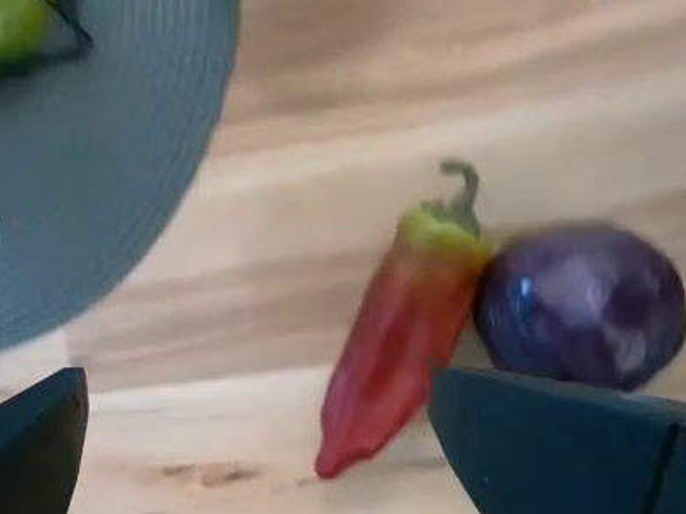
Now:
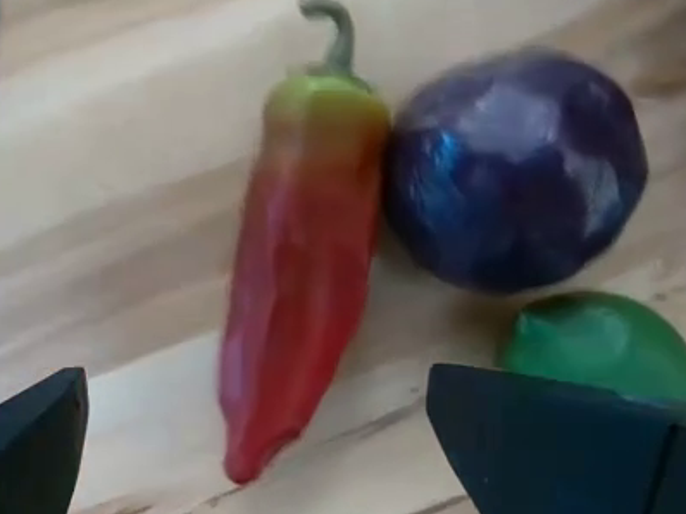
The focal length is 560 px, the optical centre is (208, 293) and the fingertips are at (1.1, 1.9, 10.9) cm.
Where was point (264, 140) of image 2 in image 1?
[392, 249]
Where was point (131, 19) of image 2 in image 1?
[318, 135]
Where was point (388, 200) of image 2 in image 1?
[477, 315]
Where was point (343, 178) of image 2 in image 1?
[442, 296]
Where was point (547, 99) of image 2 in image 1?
[602, 283]
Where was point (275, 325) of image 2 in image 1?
[371, 380]
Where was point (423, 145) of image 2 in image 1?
[506, 287]
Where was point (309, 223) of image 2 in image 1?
[411, 319]
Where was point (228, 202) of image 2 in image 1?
[358, 279]
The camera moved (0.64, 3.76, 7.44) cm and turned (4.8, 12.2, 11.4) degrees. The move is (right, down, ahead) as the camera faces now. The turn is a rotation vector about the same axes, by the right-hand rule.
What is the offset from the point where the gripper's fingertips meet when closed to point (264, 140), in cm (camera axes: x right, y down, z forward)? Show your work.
In image 1: (392, 249)
Lens distortion: small
Without the rotation = (392, 249) rotated by (-4.8, -12.2, -11.4) degrees = (260, 274)
Parallax in y = 274 − 140 = 134 px
Pixels from centre = 274 − 293 = -19 px
Depth = (focal length × move down − pixels from centre × move ahead) ÷ parallax = (560 × 3.76 − (-19) × 7.44) ÷ 134 = (2105.6 − (-141.36)) ÷ 134 = 2246.96 ÷ 134 = 16.8 cm
Right of the camera = (x − centre x) × depth ÷ focal length = (264 − 208) × 16.8 ÷ 560 = 1.7 cm
Down from the camera = (y − centre y) × depth ÷ focal length = (140 − 293) × 16.8 ÷ 560 = -4.6 cm
From the fingertips = (right, down, depth) − fingertips = (1.7, -4.6, 16.8) − (1.1, 1.9, 10.9) = (0.6, -6.5, 5.9) cm
Between the fingers? no
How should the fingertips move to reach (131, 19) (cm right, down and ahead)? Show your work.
In image 1: (318, 135)
Lens distortion: small
Without the rotation = (318, 135) rotated by (-4.8, -12.2, -11.4) degrees = (170, 180)
Parallax in y = 180 − 19 = 161 px
Pixels from centre = 180 − 293 = -113 px
Depth = (focal length × move down − pixels from centre × move ahead) ÷ parallax = (560 × 3.76 − (-113) × 7.44) ÷ 161 = (2105.6 − (-840.72)) ÷ 161 = 2946.32 ÷ 161 = 18.3 cm
Right of the camera = (x − centre x) × depth ÷ focal length = (131 − 208) × 18.3 ÷ 560 = -2.5 cm
Down from the camera = (y − centre y) × depth ÷ focal length = (19 − 293) × 18.3 ÷ 560 = -9.0 cm
From the fingertips = (right, down, depth) − fingertips = (-2.5, -9.0, 18.3) − (1.1, 1.9, 10.9) = (-3.6, -10.9, 7.4) cm
Between the fingers? no
